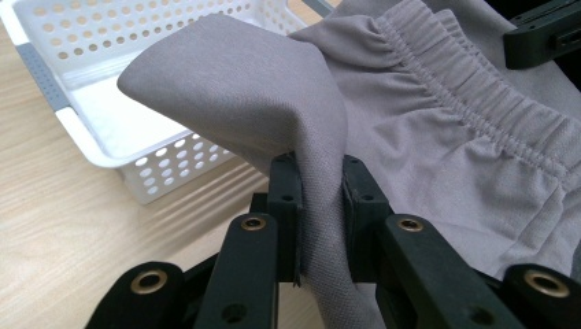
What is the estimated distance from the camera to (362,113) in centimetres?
18.5

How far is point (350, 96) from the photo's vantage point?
0.19 meters

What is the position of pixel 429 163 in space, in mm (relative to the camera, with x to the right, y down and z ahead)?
(82, -1, 176)

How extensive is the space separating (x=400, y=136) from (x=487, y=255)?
0.08 m

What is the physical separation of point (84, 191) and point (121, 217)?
1.70 inches

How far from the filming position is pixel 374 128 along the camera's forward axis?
182mm

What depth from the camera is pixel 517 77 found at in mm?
180

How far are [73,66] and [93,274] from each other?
0.23 meters

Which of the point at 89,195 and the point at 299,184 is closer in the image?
the point at 299,184

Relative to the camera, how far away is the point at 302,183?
96mm

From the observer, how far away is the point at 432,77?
18.4 centimetres

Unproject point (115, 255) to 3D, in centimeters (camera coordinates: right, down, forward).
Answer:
(-14.1, 7.4, 23.9)

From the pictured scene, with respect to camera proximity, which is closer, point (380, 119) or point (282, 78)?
point (282, 78)

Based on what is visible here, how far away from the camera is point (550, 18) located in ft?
0.53

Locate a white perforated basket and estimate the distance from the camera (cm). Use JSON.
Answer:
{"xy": [82, 103], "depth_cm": 31.0}

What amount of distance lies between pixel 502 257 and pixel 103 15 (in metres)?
0.40

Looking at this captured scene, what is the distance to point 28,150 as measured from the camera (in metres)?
0.27

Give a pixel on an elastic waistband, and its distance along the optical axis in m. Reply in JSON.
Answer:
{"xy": [488, 100], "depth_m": 0.180}

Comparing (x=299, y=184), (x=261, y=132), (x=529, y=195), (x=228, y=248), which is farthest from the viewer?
(x=529, y=195)
